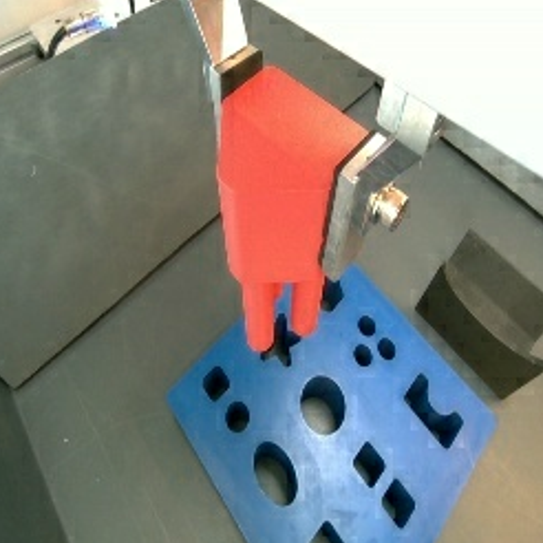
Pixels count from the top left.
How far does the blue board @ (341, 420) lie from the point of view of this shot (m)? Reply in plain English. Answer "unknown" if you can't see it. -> The depth is 0.351 metres.
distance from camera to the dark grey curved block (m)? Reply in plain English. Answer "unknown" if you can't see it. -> Roughly 0.441 metres from the viewpoint.
